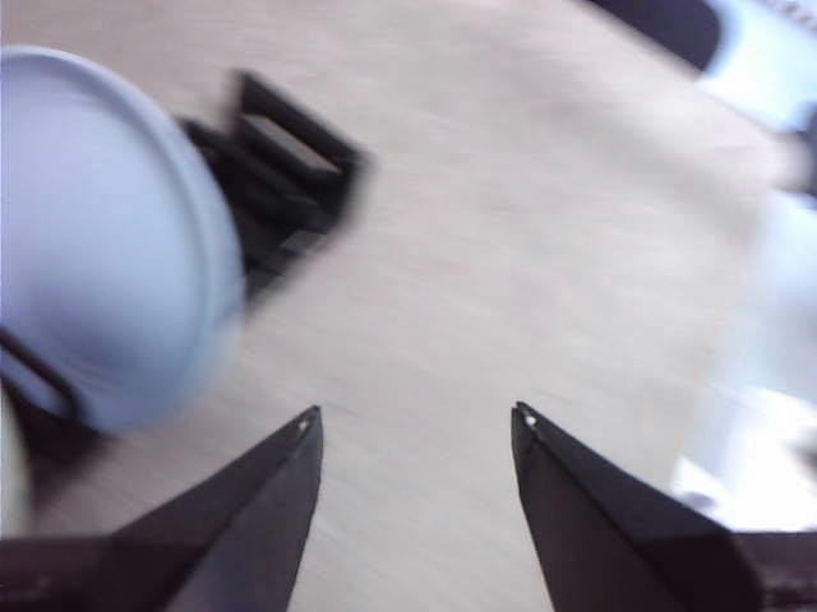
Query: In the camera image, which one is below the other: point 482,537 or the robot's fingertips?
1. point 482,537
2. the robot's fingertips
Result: 1
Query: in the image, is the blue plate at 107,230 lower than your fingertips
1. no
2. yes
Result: 1
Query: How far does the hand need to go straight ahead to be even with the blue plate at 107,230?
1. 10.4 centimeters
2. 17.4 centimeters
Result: 2
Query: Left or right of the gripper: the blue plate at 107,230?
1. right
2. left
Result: 2
